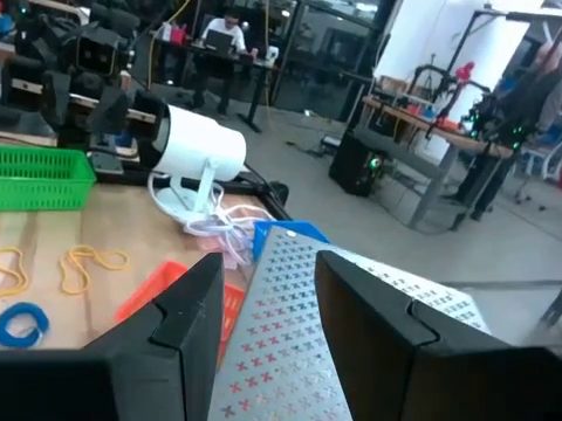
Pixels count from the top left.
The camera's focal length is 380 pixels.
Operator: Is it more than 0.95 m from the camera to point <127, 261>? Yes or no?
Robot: no
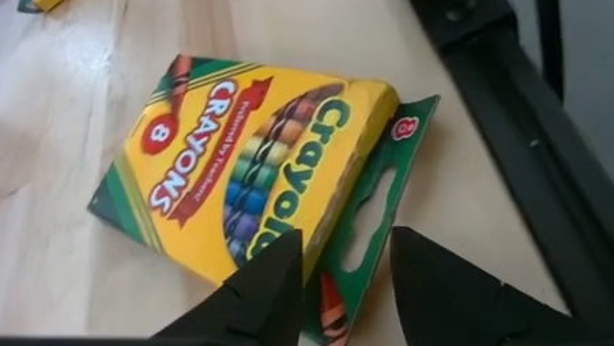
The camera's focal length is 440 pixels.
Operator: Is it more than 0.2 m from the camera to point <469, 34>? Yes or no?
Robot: no
